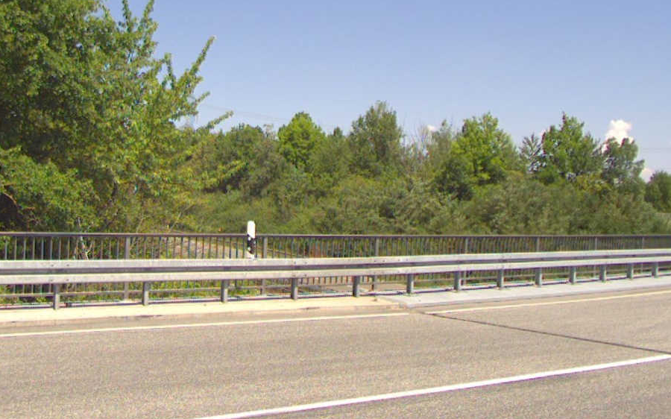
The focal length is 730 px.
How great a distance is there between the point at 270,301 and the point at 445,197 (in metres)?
70.3

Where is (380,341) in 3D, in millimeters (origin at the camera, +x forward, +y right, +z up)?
(8947, 495, -1503)

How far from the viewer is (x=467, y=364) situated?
7937 mm

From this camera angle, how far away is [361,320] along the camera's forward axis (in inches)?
419

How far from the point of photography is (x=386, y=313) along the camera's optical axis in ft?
37.4

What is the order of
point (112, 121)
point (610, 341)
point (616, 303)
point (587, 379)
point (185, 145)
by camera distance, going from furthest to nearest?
1. point (112, 121)
2. point (185, 145)
3. point (616, 303)
4. point (610, 341)
5. point (587, 379)

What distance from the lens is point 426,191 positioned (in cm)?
8187

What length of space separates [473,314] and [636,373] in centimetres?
380

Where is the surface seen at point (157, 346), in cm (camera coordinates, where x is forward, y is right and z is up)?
(778, -193, -144)

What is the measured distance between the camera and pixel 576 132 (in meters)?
82.5

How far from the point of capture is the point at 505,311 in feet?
40.8

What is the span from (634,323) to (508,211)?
206ft

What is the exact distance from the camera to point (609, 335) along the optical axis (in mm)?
10384

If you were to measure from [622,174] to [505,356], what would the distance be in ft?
224

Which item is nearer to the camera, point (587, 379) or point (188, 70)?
point (587, 379)

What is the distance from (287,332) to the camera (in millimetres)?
9057

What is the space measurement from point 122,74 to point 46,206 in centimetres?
601

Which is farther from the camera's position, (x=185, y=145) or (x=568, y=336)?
(x=185, y=145)

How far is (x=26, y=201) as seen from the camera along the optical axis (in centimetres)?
1448

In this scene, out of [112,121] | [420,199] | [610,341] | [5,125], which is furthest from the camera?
[420,199]

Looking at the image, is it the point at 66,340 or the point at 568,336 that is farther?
the point at 568,336

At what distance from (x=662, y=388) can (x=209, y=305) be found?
563cm

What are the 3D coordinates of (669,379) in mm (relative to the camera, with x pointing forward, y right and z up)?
(7786, 3128, -1573)
